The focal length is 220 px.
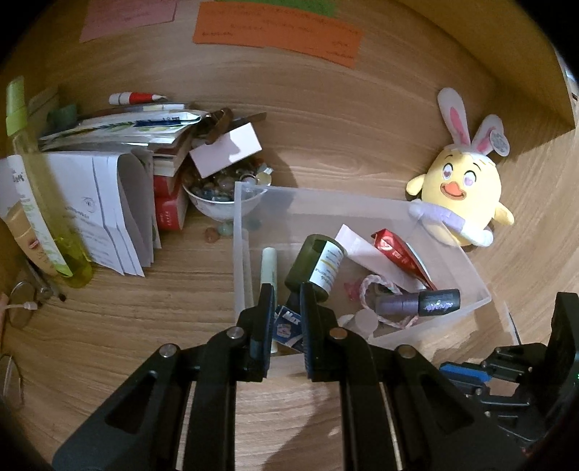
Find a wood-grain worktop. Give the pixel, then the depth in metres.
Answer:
(325, 119), 0.282 metres

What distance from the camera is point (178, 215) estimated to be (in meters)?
0.220

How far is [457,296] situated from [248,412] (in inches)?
8.19

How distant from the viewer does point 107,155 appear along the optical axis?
108 millimetres

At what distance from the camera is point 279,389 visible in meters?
0.148

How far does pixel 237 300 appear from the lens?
124 mm

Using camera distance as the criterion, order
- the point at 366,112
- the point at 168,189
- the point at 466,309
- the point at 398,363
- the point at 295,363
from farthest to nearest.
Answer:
the point at 366,112 > the point at 168,189 > the point at 466,309 > the point at 295,363 > the point at 398,363

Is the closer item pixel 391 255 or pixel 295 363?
pixel 295 363

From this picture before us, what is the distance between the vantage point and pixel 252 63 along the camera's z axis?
21.0 centimetres

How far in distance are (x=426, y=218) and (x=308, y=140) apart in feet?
0.666

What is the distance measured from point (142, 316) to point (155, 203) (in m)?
0.115

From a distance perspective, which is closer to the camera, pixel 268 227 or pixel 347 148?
pixel 268 227

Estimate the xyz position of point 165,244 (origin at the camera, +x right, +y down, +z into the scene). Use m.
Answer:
(-0.143, 0.011, 0.230)

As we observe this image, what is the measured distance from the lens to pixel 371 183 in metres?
0.377

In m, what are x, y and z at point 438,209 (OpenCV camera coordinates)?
(0.231, -0.038, 0.287)

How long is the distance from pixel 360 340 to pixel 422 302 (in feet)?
0.482

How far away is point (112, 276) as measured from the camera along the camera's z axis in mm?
180

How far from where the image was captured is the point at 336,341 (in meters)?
0.073
